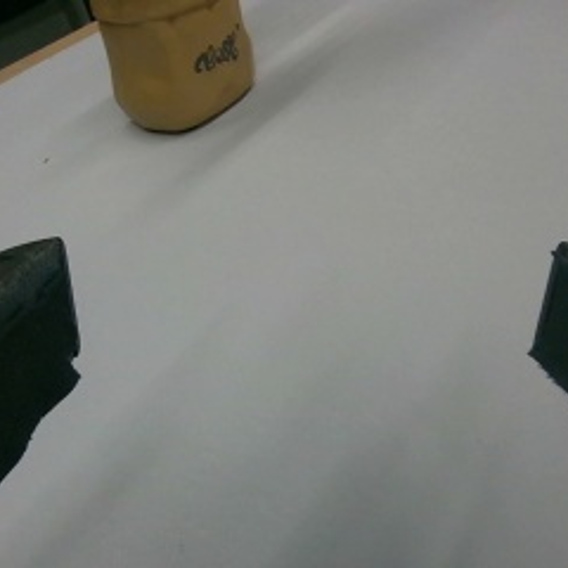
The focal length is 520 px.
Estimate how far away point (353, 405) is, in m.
0.154
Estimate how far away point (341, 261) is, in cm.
19.8
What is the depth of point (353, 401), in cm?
15.5
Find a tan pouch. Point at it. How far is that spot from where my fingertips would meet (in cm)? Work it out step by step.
Where the fingertips would meet: pixel (292, 261), depth ≈ 10.8 cm
Tan pouch: pixel (176, 41), depth ≈ 25.7 cm
Forward = object depth − fingertip depth = 25.7 − 10.8 = 14.9 cm
Right of the fingertips ≈ -5.2 cm
Down from the fingertips ≈ -11.7 cm
Total distance = √(forward² + right² + down²) = √(14.9² + (-5.2)² + (-11.7)²) = 19.6 cm
